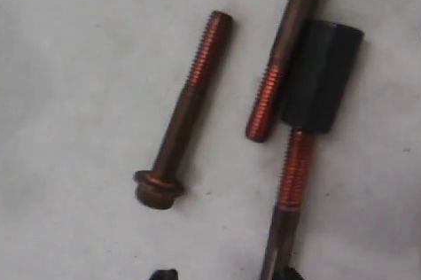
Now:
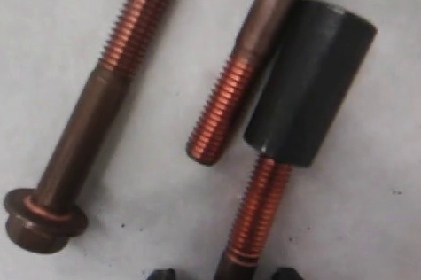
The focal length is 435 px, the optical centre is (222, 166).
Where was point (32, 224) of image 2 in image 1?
[151, 188]
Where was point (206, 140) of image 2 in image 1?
[256, 124]
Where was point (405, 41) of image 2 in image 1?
[394, 38]
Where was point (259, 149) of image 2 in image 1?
[290, 125]
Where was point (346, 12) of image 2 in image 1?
[337, 25]
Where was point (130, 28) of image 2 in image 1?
[204, 58]
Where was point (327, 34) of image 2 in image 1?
[325, 41]
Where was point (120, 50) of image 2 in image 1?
[198, 73]
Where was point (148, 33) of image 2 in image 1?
[214, 59]
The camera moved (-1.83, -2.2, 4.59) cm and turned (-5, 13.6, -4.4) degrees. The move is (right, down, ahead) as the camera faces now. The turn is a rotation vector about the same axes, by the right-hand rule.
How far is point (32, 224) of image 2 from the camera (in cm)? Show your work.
In image 1: (151, 188)
Lens distortion: small
Corrected for the turn = (151, 188) rotated by (5, -13.6, 4.4) degrees = (38, 140)
Shift in y = 140 - 224 = -84 px
Pixels from centre = 140 - 166 = -26 px
Depth = (focal length * move down - pixels from centre * move ahead) / shift = (435 * (-2.2) - (-26) * 4.59) / (-84) = (-957 - (-119.34)) / (-84) = -837.66 / (-84) = 10.0 cm
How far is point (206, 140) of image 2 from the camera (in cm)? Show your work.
In image 1: (256, 124)
Lens distortion: small
Corrected for the turn = (256, 124) rotated by (5, -13.6, 4.4) degrees = (157, 83)
Shift in y = 83 - 140 = -57 px
Pixels from centre = 83 - 166 = -83 px
Depth = (focal length * move down - pixels from centre * move ahead) / shift = (435 * (-2.2) - (-83) * 4.59) / (-57) = (-957 - (-380.97)) / (-57) = -576.03 / (-57) = 10.1 cm
